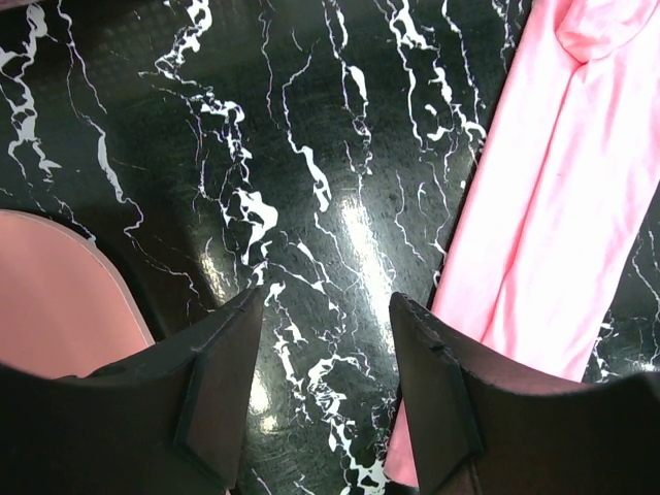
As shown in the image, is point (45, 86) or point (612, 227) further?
point (612, 227)

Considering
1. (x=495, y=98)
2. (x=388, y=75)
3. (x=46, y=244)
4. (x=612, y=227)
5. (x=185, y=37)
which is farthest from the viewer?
(x=612, y=227)

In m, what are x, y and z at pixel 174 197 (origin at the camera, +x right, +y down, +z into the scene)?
(-0.116, -0.040, 0.297)

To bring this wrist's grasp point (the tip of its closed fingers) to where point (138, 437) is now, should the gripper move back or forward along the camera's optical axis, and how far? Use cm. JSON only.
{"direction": "back", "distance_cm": 9.3}

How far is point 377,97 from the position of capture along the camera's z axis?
319mm

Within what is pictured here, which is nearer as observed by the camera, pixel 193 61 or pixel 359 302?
pixel 193 61

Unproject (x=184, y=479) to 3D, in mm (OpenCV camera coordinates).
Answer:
(-28, 43, 75)

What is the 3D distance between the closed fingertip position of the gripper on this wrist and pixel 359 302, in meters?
0.190

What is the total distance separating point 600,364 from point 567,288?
0.094 m

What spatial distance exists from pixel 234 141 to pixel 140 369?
25.1cm

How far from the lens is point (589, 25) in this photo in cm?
33.6

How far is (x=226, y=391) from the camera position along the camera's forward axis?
0.331 ft

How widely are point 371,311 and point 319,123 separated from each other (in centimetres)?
15.9

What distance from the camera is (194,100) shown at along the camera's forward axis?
0.292 meters

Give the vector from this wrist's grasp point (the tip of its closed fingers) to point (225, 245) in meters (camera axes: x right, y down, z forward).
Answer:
(-0.080, -0.023, 0.159)

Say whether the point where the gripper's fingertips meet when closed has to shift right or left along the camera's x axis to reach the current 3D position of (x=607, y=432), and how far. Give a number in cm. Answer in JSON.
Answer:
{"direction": "right", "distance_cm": 3.0}

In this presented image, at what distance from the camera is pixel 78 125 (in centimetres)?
27.8

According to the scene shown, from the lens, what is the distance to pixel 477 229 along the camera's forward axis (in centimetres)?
34.7

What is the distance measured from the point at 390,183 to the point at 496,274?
0.127m

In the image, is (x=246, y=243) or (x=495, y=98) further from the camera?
(x=495, y=98)

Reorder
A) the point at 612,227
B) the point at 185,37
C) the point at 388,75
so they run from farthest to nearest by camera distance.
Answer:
1. the point at 612,227
2. the point at 388,75
3. the point at 185,37

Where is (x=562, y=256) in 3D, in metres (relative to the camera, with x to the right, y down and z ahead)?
(0.209, 0.005, 0.362)

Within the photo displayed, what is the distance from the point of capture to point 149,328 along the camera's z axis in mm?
305

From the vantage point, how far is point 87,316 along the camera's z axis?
10.46 inches

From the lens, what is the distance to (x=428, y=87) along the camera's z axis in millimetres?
326

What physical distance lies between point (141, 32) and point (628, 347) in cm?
51.4

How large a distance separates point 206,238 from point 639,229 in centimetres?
40.2
